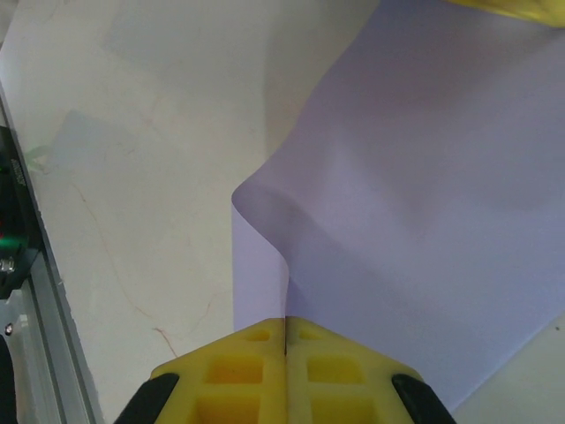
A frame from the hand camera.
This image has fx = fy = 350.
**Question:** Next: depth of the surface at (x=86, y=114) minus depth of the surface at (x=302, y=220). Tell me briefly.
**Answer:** Around 13.6 centimeters deeper.

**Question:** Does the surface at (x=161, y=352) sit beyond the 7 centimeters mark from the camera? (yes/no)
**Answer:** Yes.

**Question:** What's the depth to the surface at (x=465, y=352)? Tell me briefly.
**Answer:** Somewhere near 9.0 centimeters.

